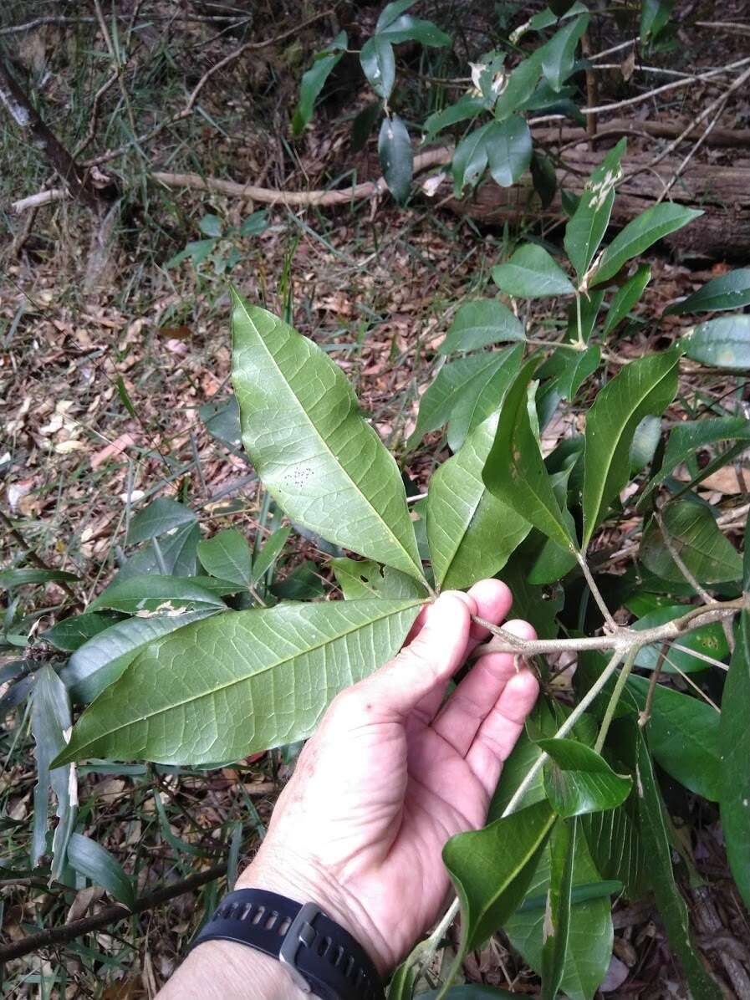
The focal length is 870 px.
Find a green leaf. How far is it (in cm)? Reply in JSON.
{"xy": [241, 682], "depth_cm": 31.6}
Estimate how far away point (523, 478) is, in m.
0.309
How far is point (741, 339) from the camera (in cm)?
38.9
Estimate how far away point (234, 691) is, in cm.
31.6
